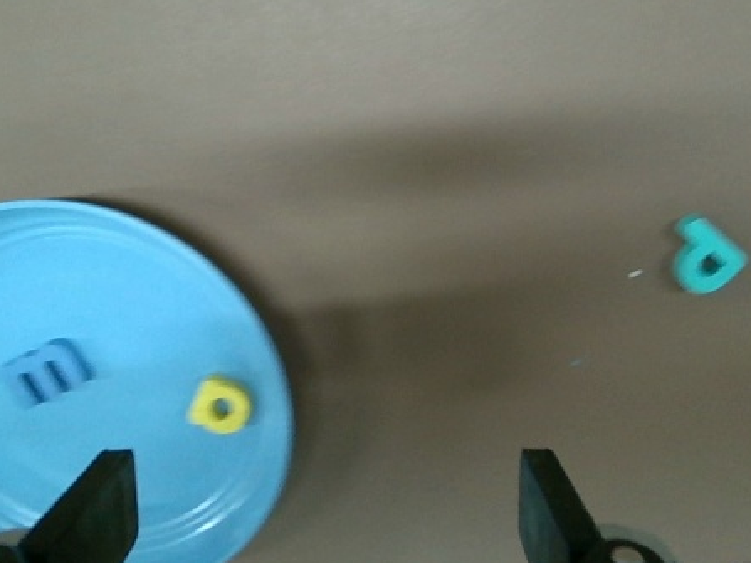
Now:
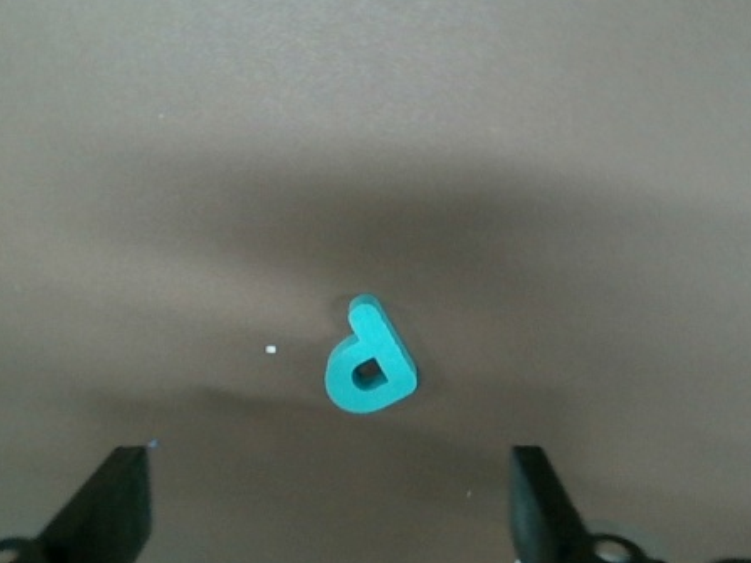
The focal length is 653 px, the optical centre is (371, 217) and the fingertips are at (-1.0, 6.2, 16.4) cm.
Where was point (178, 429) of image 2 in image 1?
[591, 345]
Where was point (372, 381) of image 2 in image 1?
[714, 268]
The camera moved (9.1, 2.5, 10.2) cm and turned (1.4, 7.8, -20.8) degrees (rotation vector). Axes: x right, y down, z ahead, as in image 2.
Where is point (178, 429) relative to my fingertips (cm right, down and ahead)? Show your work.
In image 1: (591, 345)
Lens distortion: small
Without the rotation = (591, 345) rotated by (-1.4, -7.8, 20.8) degrees = (438, 410)
Parallax in x = 438 - 178 = 260 px
Pixels from centre = 438 - 371 = 67 px
Depth = (focal length * move right - pixels from centre * move ahead) / parallax = (653 * 9.1 - 67 * 10.2) / 260 = (5942.3 - 683.4) / 260 = 5258.9 / 260 = 20.2 cm
Right of the camera = (x - centre x) * depth / focal length = (178 - 371) * 20.2 / 653 = -6.0 cm
Down from the camera = (y - centre y) * depth / focal length = (429 - 217) * 20.2 / 653 = 6.6 cm
From the fingertips = (right, down, depth) - fingertips = (-6.0, 6.6, 20.2) - (-1.0, 6.2, 16.4) = (-5.0, 0.4, 3.8) cm
Between the fingers? no
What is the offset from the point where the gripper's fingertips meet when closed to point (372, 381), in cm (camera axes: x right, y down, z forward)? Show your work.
In image 1: (714, 268)
Lens distortion: small
Without the rotation = (714, 268) rotated by (-1.4, -7.8, 20.8) degrees = (570, 378)
Parallax in x = 570 - 372 = 198 px
Pixels from centre = 570 - 371 = 199 px
Depth = (focal length * move right - pixels from centre * move ahead) / parallax = (653 * 9.1 - 199 * 10.2) / 198 = (5942.3 - 2029.8) / 198 = 3912.5 / 198 = 19.8 cm
Right of the camera = (x - centre x) * depth / focal length = (372 - 371) * 19.8 / 653 = 0.0 cm
Down from the camera = (y - centre y) * depth / focal length = (381 - 217) * 19.8 / 653 = 5.0 cm
From the fingertips = (right, down, depth) - fingertips = (0.0, 5.0, 19.8) - (-1.0, 6.2, 16.4) = (1.0, -1.2, 3.4) cm
Between the fingers? no
